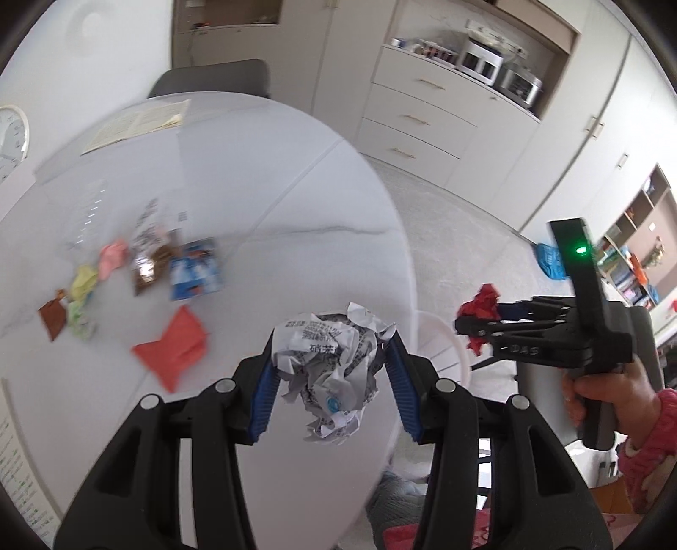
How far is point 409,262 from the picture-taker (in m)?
0.347

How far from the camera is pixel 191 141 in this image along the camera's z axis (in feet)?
1.414

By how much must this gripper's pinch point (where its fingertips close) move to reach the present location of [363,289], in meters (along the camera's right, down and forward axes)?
(0.035, -0.019, 0.175)

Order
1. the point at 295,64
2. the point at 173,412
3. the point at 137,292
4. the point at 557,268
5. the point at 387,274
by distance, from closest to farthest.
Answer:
the point at 173,412, the point at 137,292, the point at 387,274, the point at 295,64, the point at 557,268

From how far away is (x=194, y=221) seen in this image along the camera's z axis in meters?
0.314

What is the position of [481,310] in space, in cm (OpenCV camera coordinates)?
(14.7, 3.4, 22.9)

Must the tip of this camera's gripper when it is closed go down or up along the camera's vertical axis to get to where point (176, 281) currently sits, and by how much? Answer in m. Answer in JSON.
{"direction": "up", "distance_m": 0.029}

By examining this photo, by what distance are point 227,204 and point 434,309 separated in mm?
1159

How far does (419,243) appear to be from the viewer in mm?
1505

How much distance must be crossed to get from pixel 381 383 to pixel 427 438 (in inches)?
7.72

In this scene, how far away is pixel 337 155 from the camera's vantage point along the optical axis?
0.474m

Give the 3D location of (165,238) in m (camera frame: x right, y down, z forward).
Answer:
(-0.176, -0.039, 0.231)

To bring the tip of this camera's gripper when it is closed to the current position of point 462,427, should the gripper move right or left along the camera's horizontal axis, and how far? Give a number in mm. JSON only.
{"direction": "right", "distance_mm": 34}

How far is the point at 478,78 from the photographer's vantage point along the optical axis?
1.135 metres

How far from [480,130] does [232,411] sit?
2.012m

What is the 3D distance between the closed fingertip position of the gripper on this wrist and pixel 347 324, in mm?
31

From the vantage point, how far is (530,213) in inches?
65.59

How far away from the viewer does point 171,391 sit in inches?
7.57

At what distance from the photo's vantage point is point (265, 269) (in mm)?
295

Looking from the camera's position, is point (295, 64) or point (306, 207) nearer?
point (306, 207)

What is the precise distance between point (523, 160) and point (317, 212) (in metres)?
1.913

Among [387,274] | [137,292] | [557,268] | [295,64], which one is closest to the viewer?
[137,292]

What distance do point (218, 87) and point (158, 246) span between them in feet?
2.560

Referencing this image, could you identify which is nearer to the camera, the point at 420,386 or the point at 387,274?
the point at 420,386

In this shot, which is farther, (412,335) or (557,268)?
(557,268)

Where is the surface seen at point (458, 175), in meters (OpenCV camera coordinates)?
(0.958, -0.777, 1.751)

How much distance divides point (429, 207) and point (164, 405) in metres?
1.918
